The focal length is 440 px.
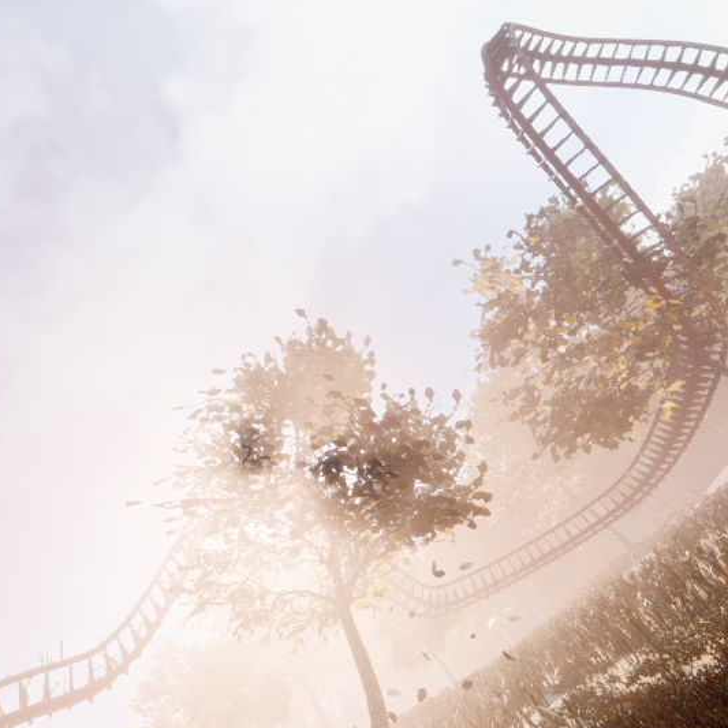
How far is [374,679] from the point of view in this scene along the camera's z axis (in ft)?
41.1

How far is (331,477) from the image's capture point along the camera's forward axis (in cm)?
1283

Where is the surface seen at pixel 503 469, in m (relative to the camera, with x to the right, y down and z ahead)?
(19.29, 14.85, 62.62)

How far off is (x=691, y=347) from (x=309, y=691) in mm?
48715

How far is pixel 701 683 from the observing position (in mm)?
7139

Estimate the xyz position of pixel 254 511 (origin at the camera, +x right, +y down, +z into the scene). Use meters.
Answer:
(-3.24, 4.34, 12.59)

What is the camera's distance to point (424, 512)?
14.7 metres

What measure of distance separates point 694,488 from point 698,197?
51.3 meters

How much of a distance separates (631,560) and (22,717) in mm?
55496

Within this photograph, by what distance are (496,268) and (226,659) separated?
40.3 metres

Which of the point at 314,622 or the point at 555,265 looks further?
the point at 555,265

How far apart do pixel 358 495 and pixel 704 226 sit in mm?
20466

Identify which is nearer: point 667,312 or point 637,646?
point 637,646

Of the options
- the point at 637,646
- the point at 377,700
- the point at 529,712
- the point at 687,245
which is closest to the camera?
the point at 377,700

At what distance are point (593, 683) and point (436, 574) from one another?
8.21 meters

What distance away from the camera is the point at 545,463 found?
54.2 metres

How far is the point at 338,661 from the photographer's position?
57.6 m

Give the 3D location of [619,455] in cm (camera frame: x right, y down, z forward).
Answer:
(3496, 1273, 6270)

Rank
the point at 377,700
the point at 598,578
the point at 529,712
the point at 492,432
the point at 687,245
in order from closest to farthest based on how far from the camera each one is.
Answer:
the point at 377,700 → the point at 529,712 → the point at 687,245 → the point at 598,578 → the point at 492,432

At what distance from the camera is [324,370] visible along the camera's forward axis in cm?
1766

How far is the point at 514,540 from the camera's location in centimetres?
8134

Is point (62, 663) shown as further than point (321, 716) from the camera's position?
No

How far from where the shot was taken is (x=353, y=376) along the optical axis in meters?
18.0
